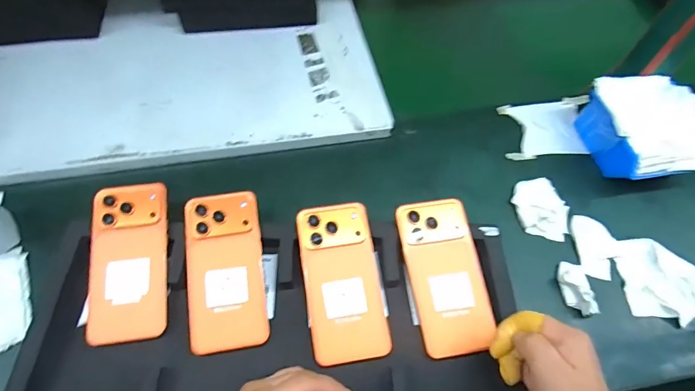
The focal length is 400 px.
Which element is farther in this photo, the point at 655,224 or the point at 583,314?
the point at 655,224

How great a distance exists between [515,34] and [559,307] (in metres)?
0.722

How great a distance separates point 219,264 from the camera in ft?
1.344

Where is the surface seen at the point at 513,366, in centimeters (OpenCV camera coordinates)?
(14.6, 15.2, 35.6)

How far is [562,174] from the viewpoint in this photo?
0.550 metres

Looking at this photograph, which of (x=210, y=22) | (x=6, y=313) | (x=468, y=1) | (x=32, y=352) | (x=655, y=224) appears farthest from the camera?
(x=468, y=1)

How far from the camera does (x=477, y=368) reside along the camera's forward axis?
396mm

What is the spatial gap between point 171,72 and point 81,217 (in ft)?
0.886

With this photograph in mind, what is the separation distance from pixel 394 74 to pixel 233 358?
819 millimetres

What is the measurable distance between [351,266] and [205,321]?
0.158 metres

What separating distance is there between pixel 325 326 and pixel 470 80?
2.506 ft

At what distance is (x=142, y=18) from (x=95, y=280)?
0.459 meters

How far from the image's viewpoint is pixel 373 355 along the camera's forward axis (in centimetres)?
39.5

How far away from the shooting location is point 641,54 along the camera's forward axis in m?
0.562

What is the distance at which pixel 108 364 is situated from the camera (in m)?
0.370

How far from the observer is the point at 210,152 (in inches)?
20.08

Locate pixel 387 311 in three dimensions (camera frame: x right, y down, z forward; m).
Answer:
(0.042, 0.124, 0.423)

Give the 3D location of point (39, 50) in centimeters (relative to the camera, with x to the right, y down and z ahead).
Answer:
(-46.2, -21.7, 57.8)

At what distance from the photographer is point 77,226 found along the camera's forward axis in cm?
42.4

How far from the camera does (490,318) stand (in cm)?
41.2

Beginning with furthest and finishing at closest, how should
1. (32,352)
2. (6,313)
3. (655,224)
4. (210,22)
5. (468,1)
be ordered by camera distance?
(468,1) → (210,22) → (655,224) → (6,313) → (32,352)

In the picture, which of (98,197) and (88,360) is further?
(98,197)

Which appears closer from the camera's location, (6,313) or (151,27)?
(6,313)
